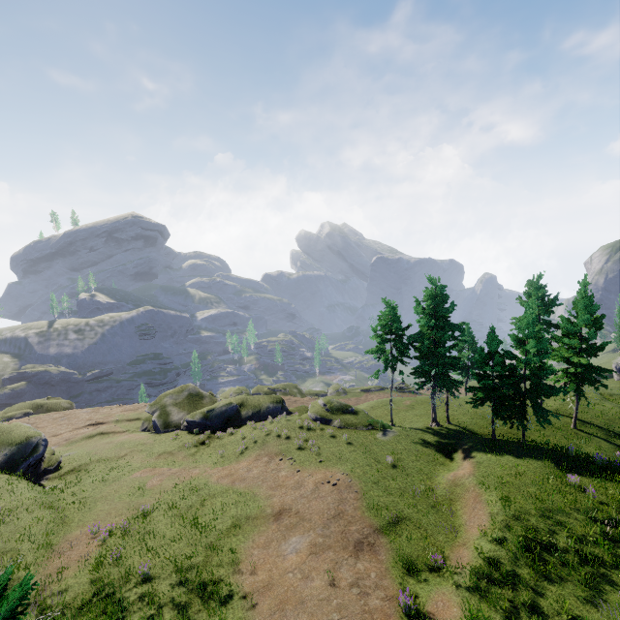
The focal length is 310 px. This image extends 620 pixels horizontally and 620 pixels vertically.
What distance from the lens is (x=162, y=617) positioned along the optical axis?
1299cm

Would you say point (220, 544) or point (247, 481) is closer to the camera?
point (220, 544)

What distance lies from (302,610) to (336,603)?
1.40 metres

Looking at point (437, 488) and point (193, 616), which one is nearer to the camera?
point (193, 616)

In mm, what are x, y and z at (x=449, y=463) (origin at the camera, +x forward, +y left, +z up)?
(22547, -10181, -11168)

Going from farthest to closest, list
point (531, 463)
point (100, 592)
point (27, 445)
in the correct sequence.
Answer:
1. point (27, 445)
2. point (531, 463)
3. point (100, 592)

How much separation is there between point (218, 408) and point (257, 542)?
66.3ft

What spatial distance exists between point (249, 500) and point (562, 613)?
54.2ft

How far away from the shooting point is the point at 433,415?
93.7 feet

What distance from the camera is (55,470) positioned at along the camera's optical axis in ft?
106

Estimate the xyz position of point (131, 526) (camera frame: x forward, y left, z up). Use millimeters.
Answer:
(19625, 11315, -13707)

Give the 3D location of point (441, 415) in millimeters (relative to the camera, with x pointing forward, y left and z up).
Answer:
(32156, -13616, -10903)

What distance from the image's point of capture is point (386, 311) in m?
30.0

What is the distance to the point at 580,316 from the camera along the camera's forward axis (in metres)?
25.1

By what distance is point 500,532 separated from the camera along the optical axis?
15.0m

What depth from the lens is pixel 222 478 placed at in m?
24.7

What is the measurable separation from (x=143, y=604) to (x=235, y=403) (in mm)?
22509

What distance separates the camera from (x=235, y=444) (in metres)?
30.2

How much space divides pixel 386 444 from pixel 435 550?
1054cm

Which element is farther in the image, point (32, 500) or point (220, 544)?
point (32, 500)

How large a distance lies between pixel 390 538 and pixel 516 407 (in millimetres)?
13148

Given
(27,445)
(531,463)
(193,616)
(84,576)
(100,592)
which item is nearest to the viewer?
(193,616)

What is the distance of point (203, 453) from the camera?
101 feet
